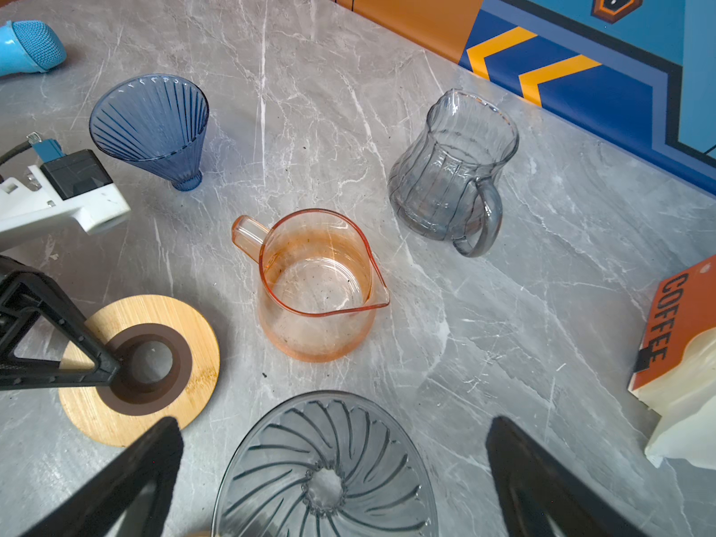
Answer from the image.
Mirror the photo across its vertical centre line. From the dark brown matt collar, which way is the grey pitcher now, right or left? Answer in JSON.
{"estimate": "left"}
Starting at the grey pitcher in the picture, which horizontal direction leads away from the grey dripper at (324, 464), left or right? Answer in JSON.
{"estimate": "right"}
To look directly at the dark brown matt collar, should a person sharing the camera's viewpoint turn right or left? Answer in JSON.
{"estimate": "left"}
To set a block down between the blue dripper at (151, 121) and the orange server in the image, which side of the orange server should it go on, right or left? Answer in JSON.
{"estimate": "left"}
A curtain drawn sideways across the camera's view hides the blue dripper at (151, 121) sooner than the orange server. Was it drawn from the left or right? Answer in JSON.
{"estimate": "left"}
